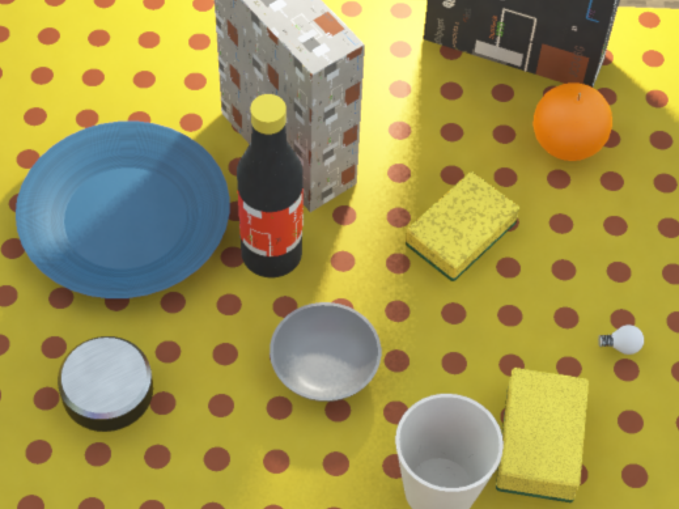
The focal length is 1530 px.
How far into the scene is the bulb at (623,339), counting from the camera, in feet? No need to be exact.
Around 5 feet.

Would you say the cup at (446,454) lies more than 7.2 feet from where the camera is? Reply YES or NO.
NO

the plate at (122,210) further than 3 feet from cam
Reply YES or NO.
YES

